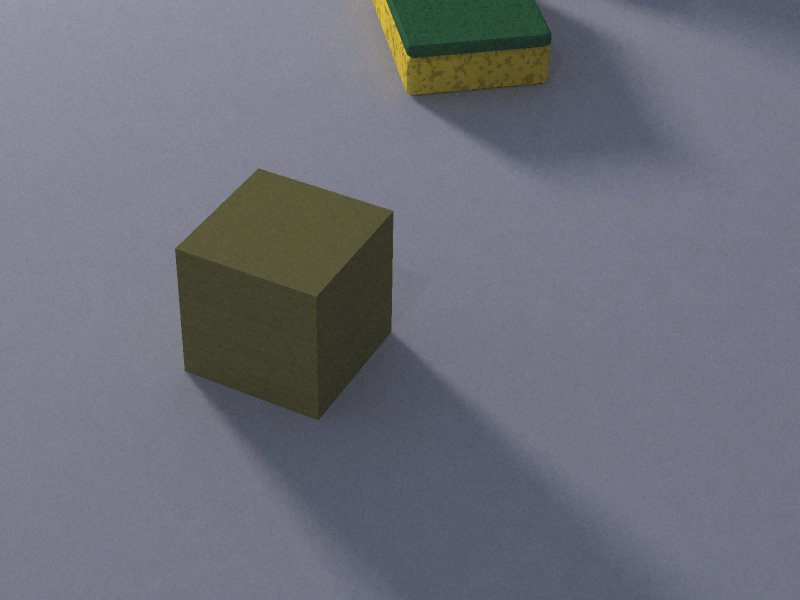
Find the distance between the cube at x=286, y=291 and the camera. (in m) Answer in JSON.
Answer:
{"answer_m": 0.574}
Find the depth of pixel x=772, y=326. (in m) Answer in JSON.
Answer:
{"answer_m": 0.646}
How far away from the viewer does pixel x=651, y=468 sit (m)? Answer in JSON.
Answer:
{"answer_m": 0.586}
Kindly provide the distance between pixel x=330, y=244 and pixel x=247, y=185. (in m) Answer in JSON.
Answer:
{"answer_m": 0.045}
